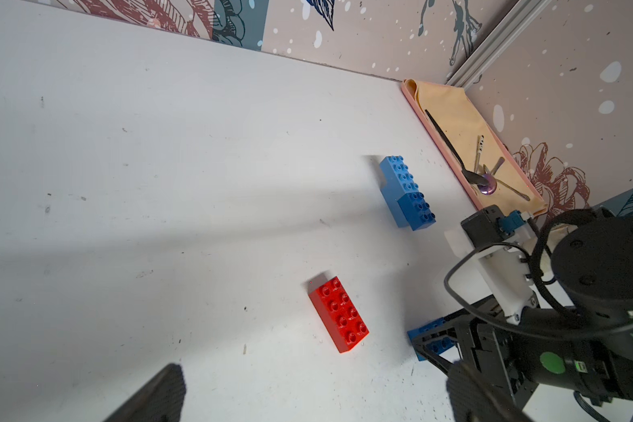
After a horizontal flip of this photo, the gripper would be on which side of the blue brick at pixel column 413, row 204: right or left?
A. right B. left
A.
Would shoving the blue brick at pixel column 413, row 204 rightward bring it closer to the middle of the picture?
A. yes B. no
B.
